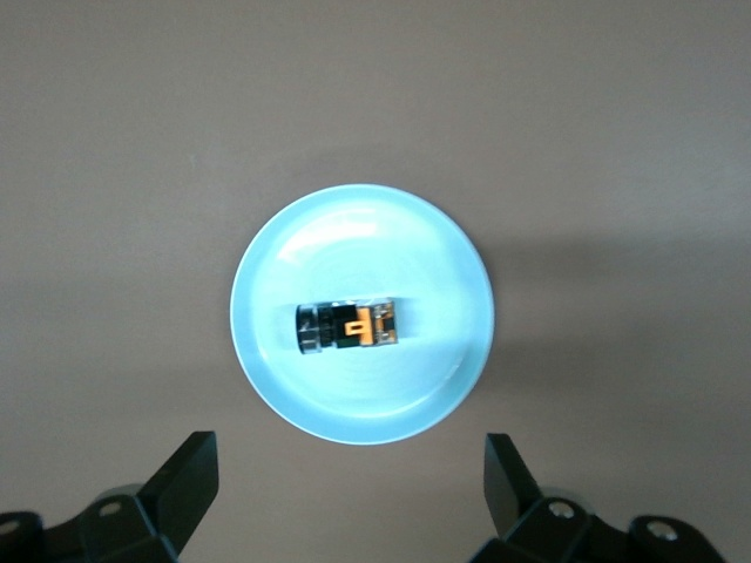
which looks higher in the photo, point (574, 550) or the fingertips The fingertips
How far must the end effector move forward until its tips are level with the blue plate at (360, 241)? 0.169 m
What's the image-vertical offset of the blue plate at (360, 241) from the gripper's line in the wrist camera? Up 0.080 m
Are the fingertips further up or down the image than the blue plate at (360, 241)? Down
